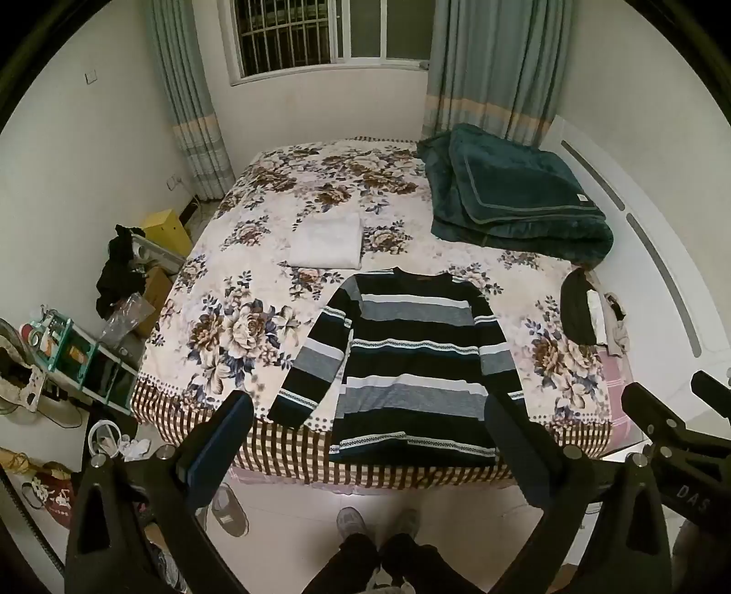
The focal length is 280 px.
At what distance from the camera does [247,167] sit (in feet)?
4.648

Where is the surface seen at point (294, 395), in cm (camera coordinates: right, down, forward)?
(-18.7, 21.8, 69.8)

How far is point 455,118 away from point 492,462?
1.778 m

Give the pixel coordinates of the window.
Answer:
(319, 36)

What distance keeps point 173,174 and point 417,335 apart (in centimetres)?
214.7

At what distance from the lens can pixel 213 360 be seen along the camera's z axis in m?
0.751

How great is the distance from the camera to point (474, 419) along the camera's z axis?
64.5cm

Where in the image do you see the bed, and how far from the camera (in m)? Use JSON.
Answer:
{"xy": [219, 283], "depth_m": 0.912}

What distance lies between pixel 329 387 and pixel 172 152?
2.137m

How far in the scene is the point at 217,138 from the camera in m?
1.543

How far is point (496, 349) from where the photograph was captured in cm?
75.8

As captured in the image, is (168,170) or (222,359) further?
(168,170)

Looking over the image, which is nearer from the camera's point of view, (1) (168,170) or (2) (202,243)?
(2) (202,243)

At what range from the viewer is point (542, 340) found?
0.788 metres

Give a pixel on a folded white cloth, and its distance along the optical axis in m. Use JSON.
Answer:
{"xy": [327, 244], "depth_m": 0.934}

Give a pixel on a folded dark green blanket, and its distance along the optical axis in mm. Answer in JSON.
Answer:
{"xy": [516, 200], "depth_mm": 827}

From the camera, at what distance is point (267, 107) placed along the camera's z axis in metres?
1.436

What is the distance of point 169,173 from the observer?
5.050ft

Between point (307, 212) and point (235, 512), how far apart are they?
134.3 cm

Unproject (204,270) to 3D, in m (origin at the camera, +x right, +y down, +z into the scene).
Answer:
(-0.633, -0.166, 0.957)

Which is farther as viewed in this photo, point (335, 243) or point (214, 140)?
point (214, 140)

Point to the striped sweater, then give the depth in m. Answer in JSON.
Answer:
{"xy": [411, 360], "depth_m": 0.748}
